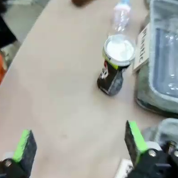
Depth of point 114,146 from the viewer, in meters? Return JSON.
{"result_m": 0.317}
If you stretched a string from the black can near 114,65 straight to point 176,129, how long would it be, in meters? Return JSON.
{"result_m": 0.168}
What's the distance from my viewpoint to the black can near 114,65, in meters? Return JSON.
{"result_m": 0.259}
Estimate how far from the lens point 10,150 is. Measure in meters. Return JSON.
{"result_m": 0.303}
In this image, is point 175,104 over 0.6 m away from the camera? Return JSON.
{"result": false}
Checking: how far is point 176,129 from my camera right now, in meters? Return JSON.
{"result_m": 0.274}
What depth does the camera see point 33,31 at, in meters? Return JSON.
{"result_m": 0.431}
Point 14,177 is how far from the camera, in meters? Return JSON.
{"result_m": 0.079}
